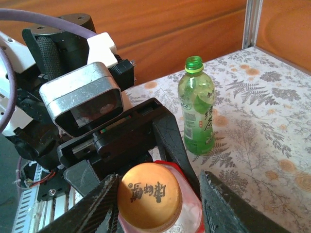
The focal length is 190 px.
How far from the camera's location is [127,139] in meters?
0.160

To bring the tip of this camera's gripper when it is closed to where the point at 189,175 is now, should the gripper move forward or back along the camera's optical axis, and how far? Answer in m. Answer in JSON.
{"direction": "forward", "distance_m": 0.043}

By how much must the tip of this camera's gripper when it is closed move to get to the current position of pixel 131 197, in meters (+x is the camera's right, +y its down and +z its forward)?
(-0.013, 0.003, -0.014)

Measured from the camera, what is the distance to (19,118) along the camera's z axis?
1.163 ft

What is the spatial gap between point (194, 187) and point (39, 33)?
17.8cm

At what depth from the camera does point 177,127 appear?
0.513 feet

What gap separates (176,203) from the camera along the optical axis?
0.258 ft

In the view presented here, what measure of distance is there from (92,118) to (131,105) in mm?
57

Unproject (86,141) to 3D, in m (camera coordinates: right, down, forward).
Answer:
(-0.060, 0.020, 0.162)

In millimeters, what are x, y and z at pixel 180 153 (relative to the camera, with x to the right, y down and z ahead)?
(19, 27, 146)

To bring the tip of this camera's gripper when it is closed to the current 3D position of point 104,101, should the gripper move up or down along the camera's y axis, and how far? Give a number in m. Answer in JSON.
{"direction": "up", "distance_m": 0.042}

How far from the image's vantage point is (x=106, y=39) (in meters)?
0.134

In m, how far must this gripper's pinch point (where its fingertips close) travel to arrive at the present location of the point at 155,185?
0.013

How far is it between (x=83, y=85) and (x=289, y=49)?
2.486 feet

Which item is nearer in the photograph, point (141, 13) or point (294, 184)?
point (294, 184)

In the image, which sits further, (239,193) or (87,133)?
(239,193)

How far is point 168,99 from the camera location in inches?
23.70

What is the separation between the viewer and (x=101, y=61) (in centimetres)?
12.6

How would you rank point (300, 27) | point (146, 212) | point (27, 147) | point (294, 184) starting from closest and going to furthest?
point (146, 212) → point (294, 184) → point (27, 147) → point (300, 27)

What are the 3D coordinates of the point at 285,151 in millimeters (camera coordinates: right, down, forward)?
(271, 70, 392)

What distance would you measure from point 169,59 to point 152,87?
165 mm

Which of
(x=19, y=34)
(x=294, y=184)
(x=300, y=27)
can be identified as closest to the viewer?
(x=294, y=184)

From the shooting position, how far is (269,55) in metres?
0.674

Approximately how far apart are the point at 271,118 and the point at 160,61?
1.458 feet

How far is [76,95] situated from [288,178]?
0.403 meters

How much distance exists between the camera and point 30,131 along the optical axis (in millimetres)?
369

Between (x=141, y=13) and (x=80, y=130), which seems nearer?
(x=80, y=130)
